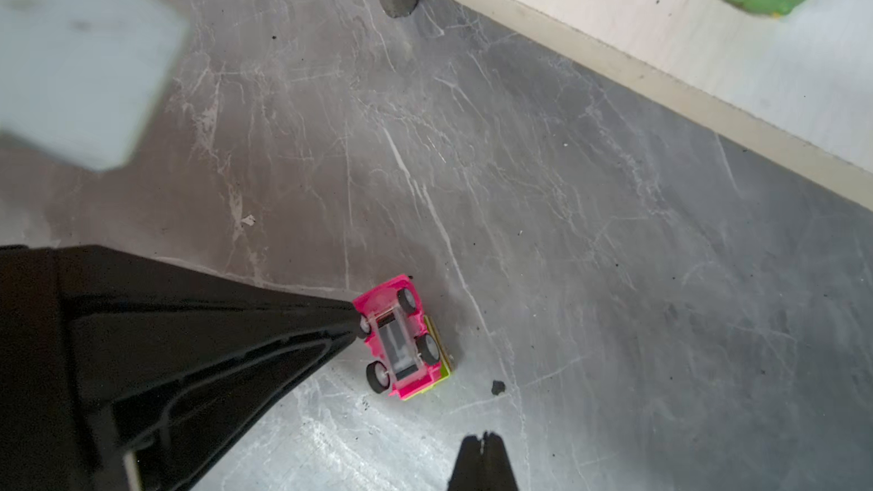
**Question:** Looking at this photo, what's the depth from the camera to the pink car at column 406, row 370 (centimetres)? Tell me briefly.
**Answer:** 16.5 centimeters or so.

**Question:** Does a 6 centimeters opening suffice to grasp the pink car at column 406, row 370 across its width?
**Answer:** Yes

